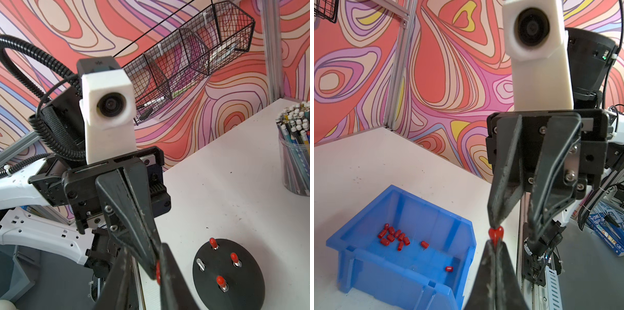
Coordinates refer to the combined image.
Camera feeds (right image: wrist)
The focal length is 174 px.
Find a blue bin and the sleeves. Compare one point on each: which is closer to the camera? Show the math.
Blue bin: pixel (383, 273), depth ~ 29.1 cm
Sleeves: pixel (391, 238), depth ~ 40.2 cm
Compare the depths: 29.1 < 40.2
Closer to the camera: blue bin
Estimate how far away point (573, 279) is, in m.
0.532
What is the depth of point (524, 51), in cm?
13.4
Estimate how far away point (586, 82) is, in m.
0.194
